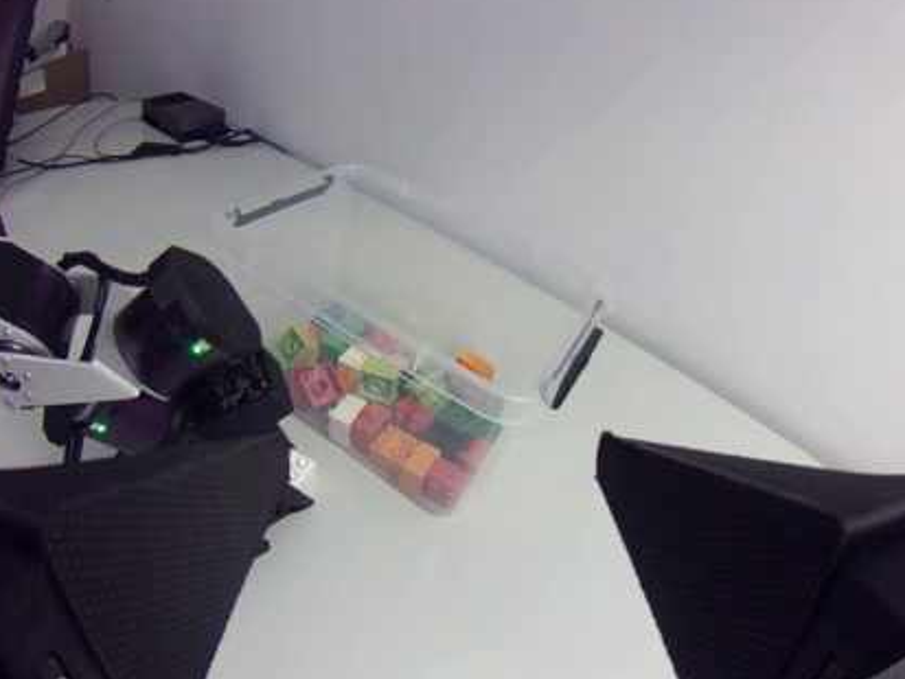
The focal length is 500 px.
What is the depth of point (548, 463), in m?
0.454
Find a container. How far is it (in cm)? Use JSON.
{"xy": [428, 314], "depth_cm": 48.5}
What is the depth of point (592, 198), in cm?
61.2
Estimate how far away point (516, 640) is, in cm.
30.9
